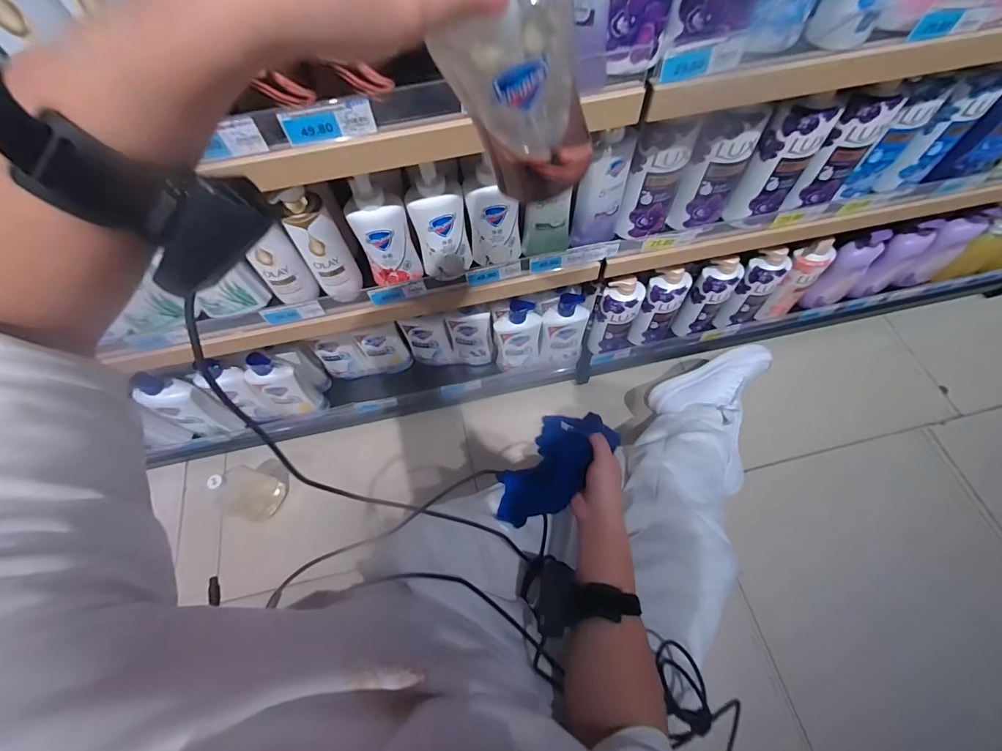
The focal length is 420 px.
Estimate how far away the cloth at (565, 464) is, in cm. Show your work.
Endpoints: (595, 414), (504, 522)
Real span ≈ 19.5 cm
Apparent span = √((595 − 504)² + (522 − 414)²) = 141 px
Depth = focal length × real span / apparent span = 420 × 19.5 / 141 = 58.1 cm
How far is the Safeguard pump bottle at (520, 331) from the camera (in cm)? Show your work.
Endpoints: (517, 298), (517, 369)
Real span ≈ 16.4 cm
Apparent span = 369 − 298 = 71 px
Depth = focal length × real span / apparent span = 420 × 16.4 / 71 = 97.0 cm
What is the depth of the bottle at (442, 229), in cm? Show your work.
Endpoints: (423, 163), (452, 279)
Real span ≈ 19.3 cm
Apparent span = √((452 − 423)² + (279 − 163)²) = 120 px
Depth = focal length × real span / apparent span = 420 × 19.3 / 120 = 67.5 cm
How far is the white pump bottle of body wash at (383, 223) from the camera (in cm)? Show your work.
Endpoints: (363, 175), (397, 285)
Real span ≈ 18.4 cm
Apparent span = √((397 − 363)² + (285 − 175)²) = 115 px
Depth = focal length × real span / apparent span = 420 × 18.4 / 115 = 67.2 cm
